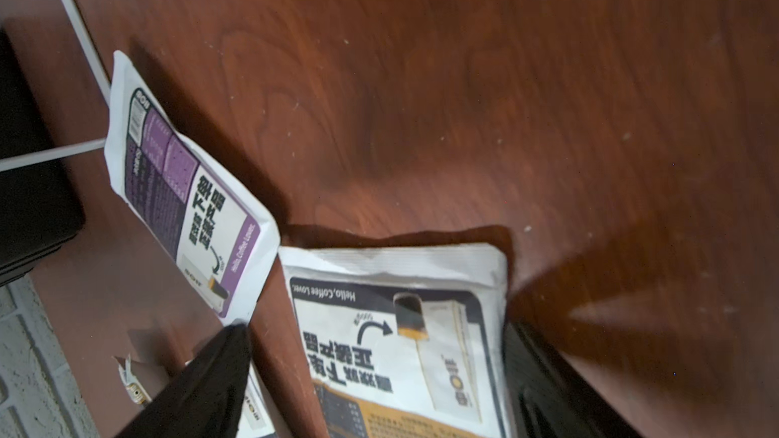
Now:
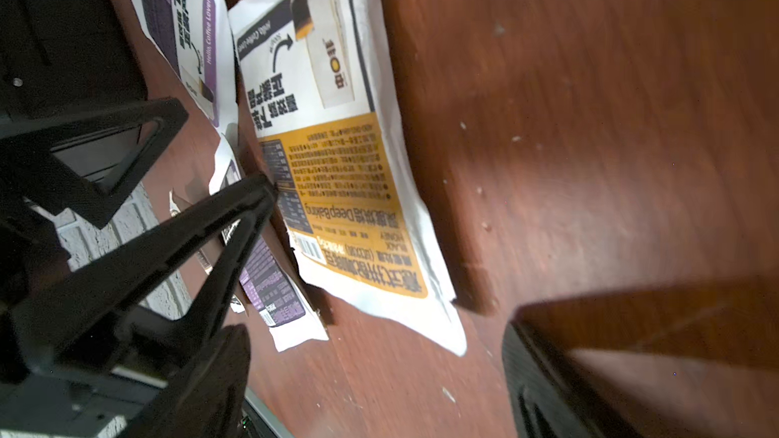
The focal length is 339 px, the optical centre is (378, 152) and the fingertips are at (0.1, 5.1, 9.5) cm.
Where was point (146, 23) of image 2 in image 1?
[124, 187]
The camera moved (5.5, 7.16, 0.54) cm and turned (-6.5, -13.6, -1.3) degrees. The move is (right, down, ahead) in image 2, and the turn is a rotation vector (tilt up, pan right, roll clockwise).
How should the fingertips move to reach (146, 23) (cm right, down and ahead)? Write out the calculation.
In image 1: (124, 187)
Lens distortion: small, but non-square pixels can throw off triangulation
Depth by eye ≈ 22.0 cm
Right of the camera ≈ -15.0 cm
Down from the camera ≈ -7.8 cm
Offset = (right, down, depth) − fingertips = (-15.0, -7.8, 22.0) − (0.1, 5.1, 9.5) = (-15.1, -12.9, 12.5) cm
Is that point where the fingertips would close? no
